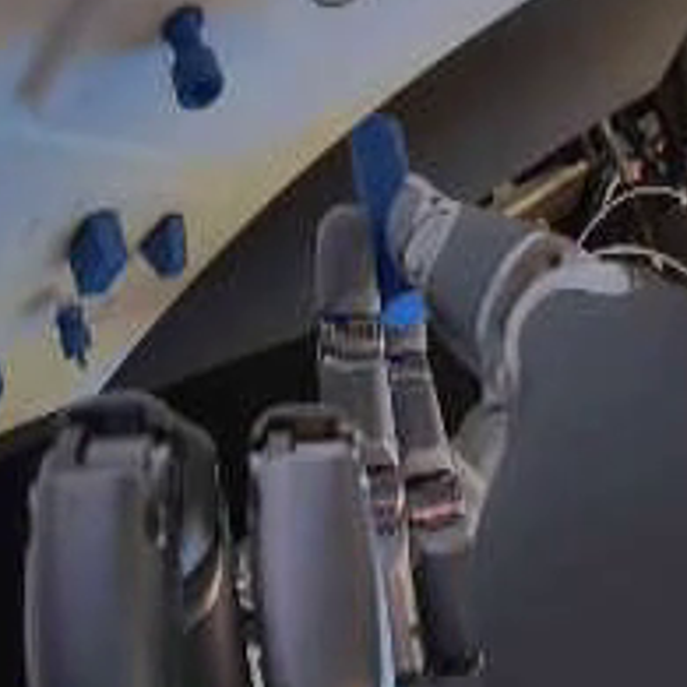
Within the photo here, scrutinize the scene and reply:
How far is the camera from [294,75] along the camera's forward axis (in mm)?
176

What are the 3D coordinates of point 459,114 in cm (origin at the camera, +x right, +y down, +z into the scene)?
(7.3, -12.7, 30.8)

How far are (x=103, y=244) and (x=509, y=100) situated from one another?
281mm

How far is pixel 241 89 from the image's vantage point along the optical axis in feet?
0.55

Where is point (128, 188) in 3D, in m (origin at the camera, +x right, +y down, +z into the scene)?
(-0.083, -0.046, 0.175)

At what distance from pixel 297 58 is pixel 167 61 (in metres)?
0.05

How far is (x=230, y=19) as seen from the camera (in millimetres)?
132

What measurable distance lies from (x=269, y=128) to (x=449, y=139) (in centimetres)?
18.1

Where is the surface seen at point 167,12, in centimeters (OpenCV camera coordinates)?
(-5.0, -6.8, 11.6)

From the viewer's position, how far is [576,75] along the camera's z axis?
33.9cm

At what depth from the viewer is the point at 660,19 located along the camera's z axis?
29.5 cm

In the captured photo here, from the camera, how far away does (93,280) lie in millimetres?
172

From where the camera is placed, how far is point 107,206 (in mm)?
175

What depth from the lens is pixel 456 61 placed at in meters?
0.23

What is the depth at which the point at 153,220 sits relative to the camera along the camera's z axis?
0.674 feet

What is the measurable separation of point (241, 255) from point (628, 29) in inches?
12.38

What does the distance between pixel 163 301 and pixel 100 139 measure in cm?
16.1
